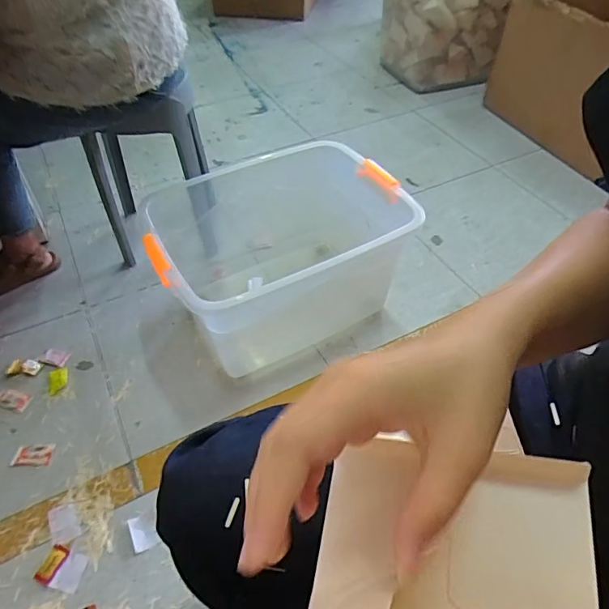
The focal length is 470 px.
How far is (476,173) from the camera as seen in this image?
1.535 metres

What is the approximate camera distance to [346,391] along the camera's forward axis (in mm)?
180

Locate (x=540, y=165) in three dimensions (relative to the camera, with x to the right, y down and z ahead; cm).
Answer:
(78.2, -46.0, 155.6)

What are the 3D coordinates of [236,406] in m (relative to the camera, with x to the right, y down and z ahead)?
(-0.147, 0.219, 1.011)

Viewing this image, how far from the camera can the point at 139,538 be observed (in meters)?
0.827

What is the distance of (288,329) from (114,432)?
0.420 m

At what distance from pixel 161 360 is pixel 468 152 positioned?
48.02 inches

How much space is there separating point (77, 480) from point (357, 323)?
2.182 ft

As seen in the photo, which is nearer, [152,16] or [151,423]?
[152,16]

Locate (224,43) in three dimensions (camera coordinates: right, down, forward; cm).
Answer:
(-36.4, -119.1, 214.4)

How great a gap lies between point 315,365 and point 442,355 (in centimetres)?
87.3

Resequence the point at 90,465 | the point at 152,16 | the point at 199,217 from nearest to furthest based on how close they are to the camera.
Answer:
the point at 152,16, the point at 90,465, the point at 199,217

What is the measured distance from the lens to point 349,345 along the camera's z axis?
1096 millimetres

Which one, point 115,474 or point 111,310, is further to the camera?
point 111,310

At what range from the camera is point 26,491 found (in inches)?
34.88

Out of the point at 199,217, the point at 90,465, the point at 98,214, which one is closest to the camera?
the point at 90,465

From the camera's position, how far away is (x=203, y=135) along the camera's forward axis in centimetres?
166.6

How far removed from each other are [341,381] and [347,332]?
914mm

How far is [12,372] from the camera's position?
3.341ft

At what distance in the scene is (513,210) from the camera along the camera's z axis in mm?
1406

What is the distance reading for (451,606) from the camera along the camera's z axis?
21.8 cm

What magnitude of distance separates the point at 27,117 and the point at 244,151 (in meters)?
0.847

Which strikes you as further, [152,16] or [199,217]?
[199,217]
